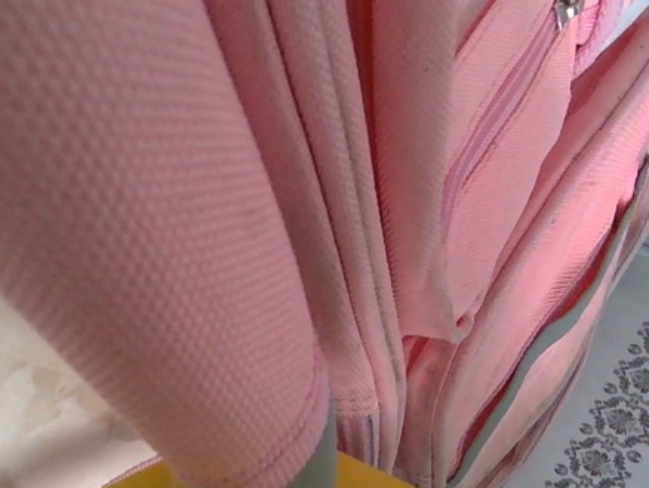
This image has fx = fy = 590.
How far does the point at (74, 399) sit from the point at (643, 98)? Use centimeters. roughly 23 cm
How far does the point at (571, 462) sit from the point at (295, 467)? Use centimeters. roughly 78 cm
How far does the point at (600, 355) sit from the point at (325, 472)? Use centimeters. roughly 81 cm
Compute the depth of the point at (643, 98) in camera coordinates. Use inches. roughly 9 in
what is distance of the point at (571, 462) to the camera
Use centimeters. roughly 74 cm
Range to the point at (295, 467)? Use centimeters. roughly 7 cm
